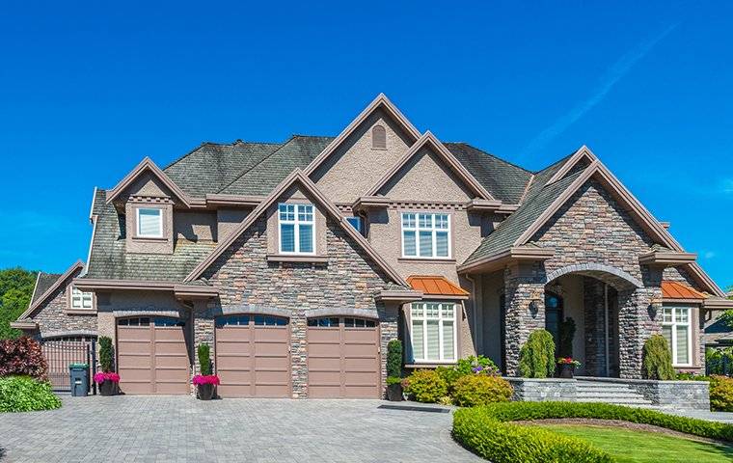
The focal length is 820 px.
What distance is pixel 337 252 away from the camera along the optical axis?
1028 inches

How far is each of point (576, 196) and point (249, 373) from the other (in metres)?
11.8

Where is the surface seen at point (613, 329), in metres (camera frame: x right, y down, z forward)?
(8.48, 3.35, 27.94)

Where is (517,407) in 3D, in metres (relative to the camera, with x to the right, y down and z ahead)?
(3.71, 4.33, 20.06)

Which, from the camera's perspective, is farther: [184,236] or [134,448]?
[184,236]

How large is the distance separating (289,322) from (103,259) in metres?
6.90

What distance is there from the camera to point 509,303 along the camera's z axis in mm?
25953

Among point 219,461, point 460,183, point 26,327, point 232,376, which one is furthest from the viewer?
point 26,327

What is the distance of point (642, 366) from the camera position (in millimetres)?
25781

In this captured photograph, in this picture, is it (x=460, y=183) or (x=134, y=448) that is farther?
(x=460, y=183)

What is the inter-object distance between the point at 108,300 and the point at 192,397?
4.47 meters

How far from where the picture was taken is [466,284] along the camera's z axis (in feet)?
96.8

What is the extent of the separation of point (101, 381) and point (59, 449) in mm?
11095

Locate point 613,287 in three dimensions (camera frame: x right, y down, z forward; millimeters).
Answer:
(8407, 1917, 27703)

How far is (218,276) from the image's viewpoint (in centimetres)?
2522

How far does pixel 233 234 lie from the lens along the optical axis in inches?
993

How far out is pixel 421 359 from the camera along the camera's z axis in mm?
27969

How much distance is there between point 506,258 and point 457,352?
4.57 metres

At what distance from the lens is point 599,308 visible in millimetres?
28562

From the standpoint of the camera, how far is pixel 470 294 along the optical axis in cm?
2931

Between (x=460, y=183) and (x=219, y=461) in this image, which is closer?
(x=219, y=461)

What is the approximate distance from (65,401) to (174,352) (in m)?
4.12

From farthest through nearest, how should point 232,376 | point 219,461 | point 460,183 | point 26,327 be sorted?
point 26,327 > point 460,183 > point 232,376 > point 219,461
